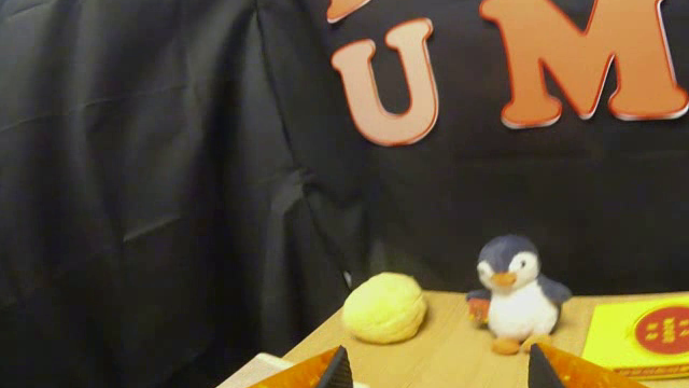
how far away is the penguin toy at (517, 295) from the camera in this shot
Around 50.7 centimeters

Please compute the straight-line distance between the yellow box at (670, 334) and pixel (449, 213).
Around 62.0 centimeters

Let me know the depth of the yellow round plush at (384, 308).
Around 62.4 centimeters

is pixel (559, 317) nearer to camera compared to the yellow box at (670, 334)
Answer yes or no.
No

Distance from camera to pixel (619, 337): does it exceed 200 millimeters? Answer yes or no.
Yes

